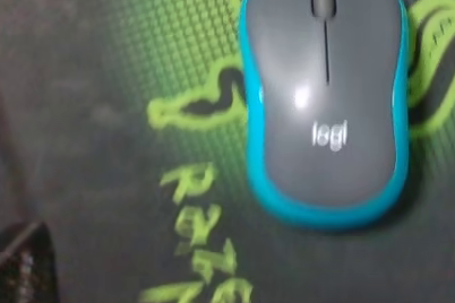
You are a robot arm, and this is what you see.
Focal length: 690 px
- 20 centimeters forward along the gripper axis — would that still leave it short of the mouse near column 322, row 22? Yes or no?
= No
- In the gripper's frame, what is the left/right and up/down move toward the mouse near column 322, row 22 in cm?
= right by 0.9, up by 0.8
